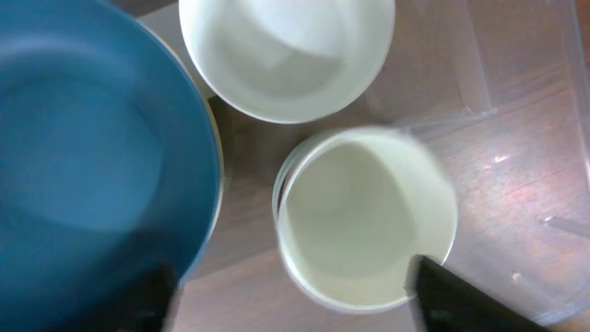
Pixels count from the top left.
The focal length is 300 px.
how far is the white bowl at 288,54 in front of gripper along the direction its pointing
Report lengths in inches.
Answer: It's 6.1 inches.
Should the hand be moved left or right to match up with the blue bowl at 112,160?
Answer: I'd say left.
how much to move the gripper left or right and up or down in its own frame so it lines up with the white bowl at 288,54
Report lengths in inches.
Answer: It's 0.2 inches to the left and 2.0 inches up in the gripper's frame.
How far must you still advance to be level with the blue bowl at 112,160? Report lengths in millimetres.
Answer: 119 millimetres or so.
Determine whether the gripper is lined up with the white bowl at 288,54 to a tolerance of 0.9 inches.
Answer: no
